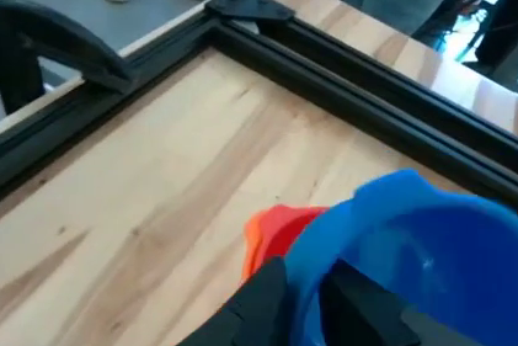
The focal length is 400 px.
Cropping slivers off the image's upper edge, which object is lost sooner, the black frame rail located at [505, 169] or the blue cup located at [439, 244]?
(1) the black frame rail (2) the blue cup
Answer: (1)
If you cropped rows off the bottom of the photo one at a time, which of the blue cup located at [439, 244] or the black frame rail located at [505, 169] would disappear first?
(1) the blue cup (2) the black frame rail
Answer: (1)
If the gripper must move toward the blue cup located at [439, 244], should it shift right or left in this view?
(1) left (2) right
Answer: (2)
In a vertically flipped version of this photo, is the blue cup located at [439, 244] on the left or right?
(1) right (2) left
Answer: (1)
